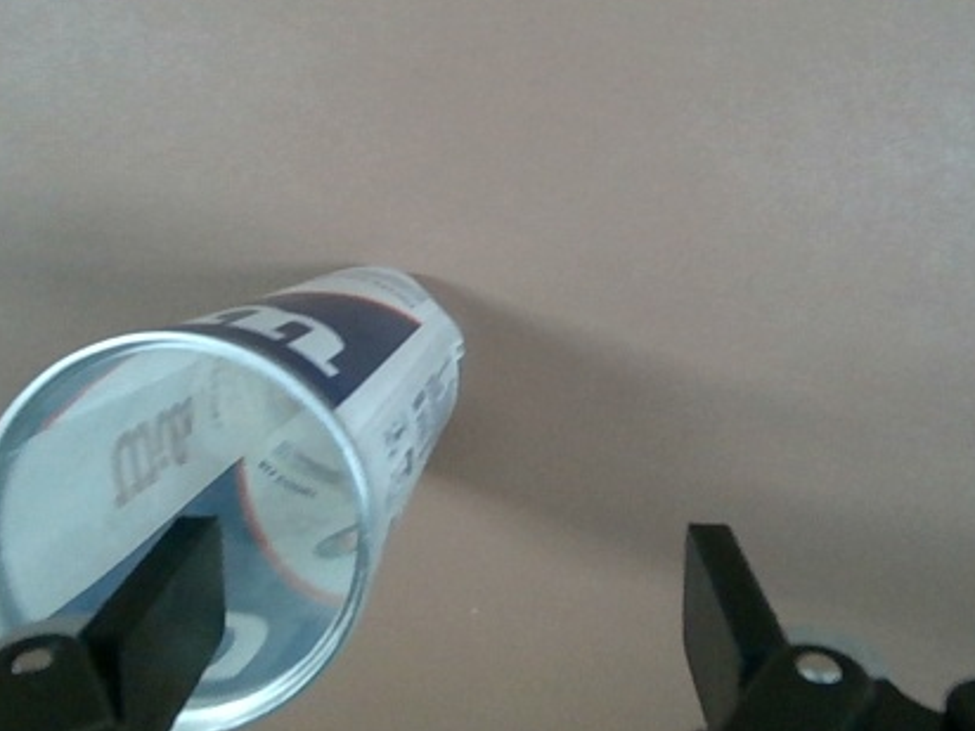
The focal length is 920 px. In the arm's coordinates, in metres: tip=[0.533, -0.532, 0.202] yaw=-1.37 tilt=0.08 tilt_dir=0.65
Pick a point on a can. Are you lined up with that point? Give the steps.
Can: at (230, 453)
Spot straight below the gripper: (505, 384)
Offset right in the image ≈ -0.077 m
Offset up in the image ≈ -0.001 m
Image right, in the arm's axes = (cos(yaw), sin(yaw)) = (cos(-1.37), sin(-1.37)) = (0.199, -0.980)
Image up, in the arm's axes = (-sin(yaw), cos(yaw)) = (0.980, 0.199)
Move = offset right × image right + offset up × image up = -0.077 × (0.199, -0.980) + (-0.001) × (0.980, 0.199) = (-0.016, 0.075) m
Target = tip + move = (0.533, -0.532) + (-0.016, 0.075) = (0.517, -0.457) m
Distance to move = √((-0.016)² + 0.075²) = 0.077 m
Lined up (within 0.02 m)? 0.077 ≥ 0.02, so no
